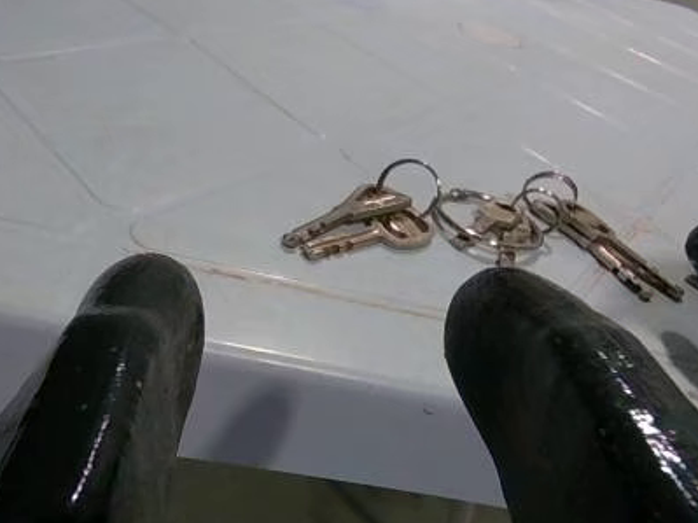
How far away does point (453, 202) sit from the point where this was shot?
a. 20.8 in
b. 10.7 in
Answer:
b.
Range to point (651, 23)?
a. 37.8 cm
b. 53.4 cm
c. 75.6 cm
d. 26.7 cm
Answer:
c.
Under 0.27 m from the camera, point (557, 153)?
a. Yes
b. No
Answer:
b.
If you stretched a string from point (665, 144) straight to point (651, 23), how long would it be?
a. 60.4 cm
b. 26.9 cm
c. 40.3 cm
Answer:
c.
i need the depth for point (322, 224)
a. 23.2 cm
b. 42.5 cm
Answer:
a.
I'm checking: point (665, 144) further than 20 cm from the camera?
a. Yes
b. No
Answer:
a.
